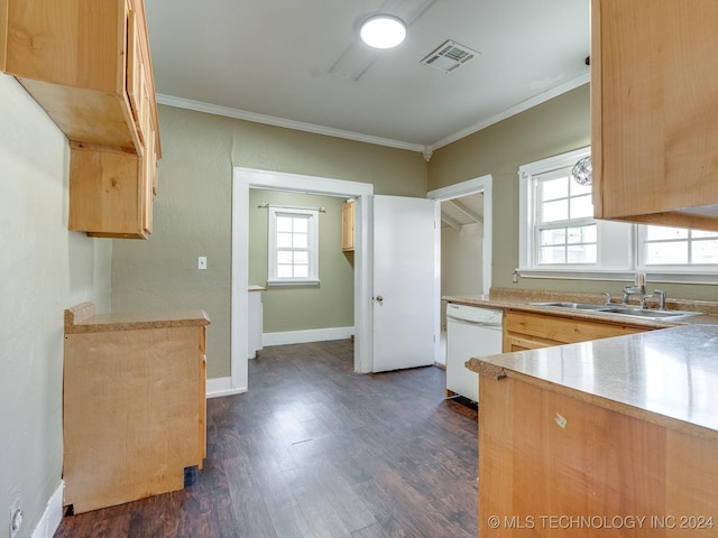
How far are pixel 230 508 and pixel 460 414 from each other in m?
1.76

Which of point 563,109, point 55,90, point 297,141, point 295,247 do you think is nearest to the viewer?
point 55,90

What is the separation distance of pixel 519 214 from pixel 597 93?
2818 mm

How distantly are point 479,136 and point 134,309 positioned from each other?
358 cm

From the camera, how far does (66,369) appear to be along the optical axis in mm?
1695

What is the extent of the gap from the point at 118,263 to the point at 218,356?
3.71ft

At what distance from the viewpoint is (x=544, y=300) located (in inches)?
115

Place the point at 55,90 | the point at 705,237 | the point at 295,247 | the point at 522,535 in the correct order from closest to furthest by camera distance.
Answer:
the point at 522,535
the point at 55,90
the point at 705,237
the point at 295,247

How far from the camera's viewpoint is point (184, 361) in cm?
190

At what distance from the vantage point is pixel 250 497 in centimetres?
180

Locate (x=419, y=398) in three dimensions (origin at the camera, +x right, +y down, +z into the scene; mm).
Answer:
(523, 1130, 3113)

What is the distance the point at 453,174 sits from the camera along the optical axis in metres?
3.94

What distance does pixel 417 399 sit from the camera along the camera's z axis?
3.09m

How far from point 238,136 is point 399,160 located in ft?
5.97

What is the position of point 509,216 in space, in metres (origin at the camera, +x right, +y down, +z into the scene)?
(1.39, -0.48, 3.30)

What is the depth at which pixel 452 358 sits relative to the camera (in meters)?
3.04

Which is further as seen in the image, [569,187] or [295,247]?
[295,247]

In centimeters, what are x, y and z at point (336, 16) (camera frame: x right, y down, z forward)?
(-13, -145, 205)

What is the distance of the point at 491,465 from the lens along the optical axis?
3.00 ft

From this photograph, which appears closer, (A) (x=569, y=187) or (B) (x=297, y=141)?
(A) (x=569, y=187)

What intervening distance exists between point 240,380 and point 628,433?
3147mm

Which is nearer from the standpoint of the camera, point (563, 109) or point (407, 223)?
point (563, 109)

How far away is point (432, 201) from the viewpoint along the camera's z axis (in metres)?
4.18
